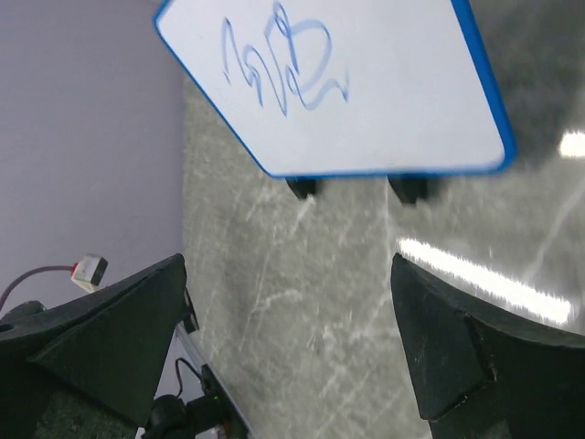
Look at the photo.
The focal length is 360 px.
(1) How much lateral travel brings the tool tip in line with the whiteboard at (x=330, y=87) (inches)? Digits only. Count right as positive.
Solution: 1.0
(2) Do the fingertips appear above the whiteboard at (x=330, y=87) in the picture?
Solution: no
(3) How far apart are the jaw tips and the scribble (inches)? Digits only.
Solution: 7.6
